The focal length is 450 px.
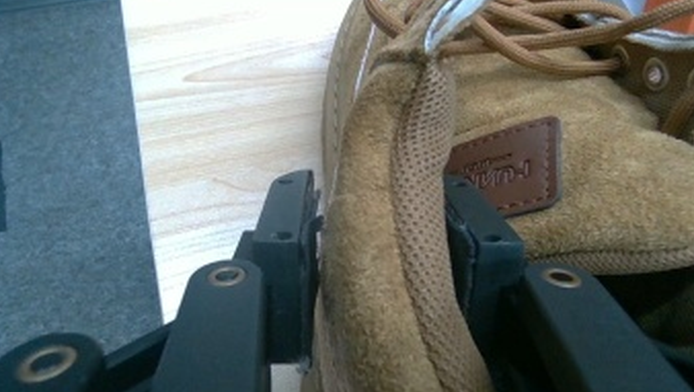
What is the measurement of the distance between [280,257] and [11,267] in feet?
3.10

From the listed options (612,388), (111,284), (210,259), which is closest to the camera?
(612,388)

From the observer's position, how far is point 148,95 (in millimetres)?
232

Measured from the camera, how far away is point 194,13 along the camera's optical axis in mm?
255

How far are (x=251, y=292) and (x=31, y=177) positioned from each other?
1003 mm

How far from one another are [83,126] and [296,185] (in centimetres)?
98.5

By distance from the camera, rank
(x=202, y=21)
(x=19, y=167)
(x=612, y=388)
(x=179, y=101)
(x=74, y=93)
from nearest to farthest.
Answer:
(x=612, y=388) < (x=179, y=101) < (x=202, y=21) < (x=19, y=167) < (x=74, y=93)

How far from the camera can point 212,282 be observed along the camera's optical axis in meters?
0.07

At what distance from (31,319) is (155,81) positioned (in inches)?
29.75

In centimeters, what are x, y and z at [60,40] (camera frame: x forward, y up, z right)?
(99.3, 34.8, -64.0)

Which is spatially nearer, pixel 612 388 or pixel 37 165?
pixel 612 388

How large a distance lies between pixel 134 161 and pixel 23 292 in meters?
0.31

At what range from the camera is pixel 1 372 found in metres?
0.06

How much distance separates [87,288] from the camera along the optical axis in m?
0.80

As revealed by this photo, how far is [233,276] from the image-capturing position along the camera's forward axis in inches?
3.03

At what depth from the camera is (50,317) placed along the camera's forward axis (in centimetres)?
77.1

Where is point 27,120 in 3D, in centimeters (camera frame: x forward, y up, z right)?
(91.3, 15.7, -66.1)

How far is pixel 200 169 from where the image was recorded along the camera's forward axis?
21.7cm

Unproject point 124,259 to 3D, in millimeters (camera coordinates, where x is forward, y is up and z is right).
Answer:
(820, -119, -417)

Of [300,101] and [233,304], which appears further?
[300,101]

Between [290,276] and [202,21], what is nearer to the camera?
[290,276]

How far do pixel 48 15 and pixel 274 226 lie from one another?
1217 millimetres

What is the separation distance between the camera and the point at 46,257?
81.0 centimetres
